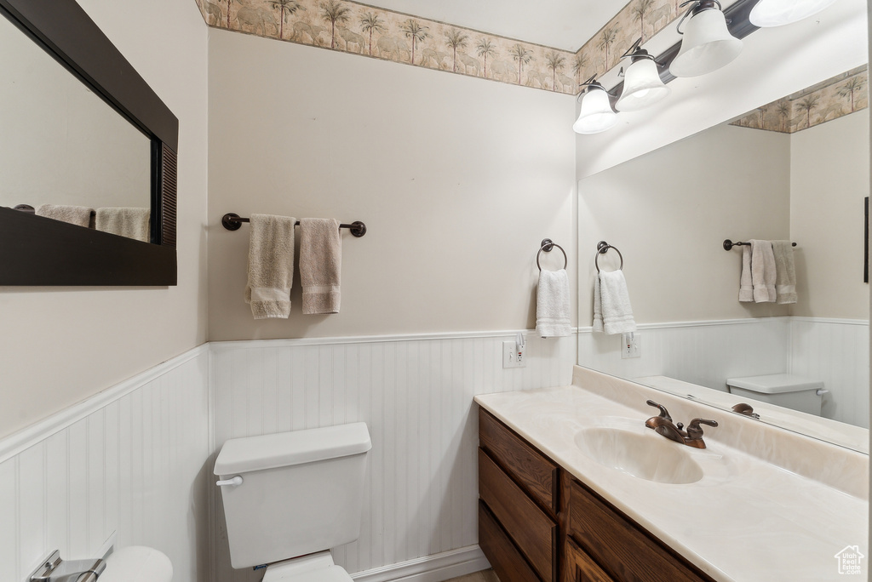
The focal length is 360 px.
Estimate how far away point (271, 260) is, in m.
1.26
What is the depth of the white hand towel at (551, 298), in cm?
163.4
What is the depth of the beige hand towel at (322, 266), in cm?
131.9
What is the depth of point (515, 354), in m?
1.66
